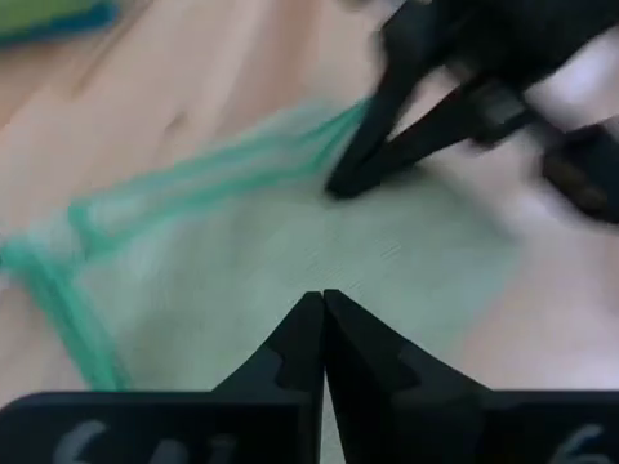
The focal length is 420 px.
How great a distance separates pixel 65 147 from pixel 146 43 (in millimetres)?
100

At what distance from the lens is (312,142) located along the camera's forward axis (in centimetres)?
24.0

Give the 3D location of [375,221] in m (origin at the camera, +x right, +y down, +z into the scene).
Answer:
(0.034, -0.006, 0.217)

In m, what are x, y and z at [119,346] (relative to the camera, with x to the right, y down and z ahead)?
(-0.070, 0.042, 0.148)

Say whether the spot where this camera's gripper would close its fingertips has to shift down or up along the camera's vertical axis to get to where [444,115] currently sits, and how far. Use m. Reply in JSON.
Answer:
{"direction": "up", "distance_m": 0.074}

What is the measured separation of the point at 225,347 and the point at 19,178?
120 mm

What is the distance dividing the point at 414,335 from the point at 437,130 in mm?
95

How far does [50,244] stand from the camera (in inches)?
6.43

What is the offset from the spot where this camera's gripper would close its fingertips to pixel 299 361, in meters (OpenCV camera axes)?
(-0.004, 0.001, -0.043)

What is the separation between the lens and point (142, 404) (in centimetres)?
3.4

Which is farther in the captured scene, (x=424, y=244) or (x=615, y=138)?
(x=424, y=244)

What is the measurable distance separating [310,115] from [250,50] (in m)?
0.07

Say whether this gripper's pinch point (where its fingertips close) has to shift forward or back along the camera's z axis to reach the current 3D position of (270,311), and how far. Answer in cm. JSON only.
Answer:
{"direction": "forward", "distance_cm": 6.3}

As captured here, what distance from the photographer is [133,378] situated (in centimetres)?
14.4

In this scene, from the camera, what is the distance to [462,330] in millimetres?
193

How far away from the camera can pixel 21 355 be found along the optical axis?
0.14 m

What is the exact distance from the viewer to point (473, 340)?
0.627 feet

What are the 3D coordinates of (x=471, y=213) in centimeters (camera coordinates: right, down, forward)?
(9.0, -1.0, 24.0)

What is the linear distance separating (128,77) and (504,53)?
19.3 centimetres

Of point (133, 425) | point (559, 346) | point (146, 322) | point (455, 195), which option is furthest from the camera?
point (455, 195)

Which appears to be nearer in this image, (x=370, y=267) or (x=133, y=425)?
(x=133, y=425)

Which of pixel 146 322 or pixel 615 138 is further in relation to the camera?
pixel 615 138

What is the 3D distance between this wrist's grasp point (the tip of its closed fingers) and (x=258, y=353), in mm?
41

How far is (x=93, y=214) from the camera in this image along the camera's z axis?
176 mm

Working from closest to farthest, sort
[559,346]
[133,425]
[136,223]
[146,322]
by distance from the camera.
[133,425], [146,322], [136,223], [559,346]

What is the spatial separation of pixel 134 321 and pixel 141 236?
39 mm

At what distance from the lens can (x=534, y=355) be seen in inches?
7.69
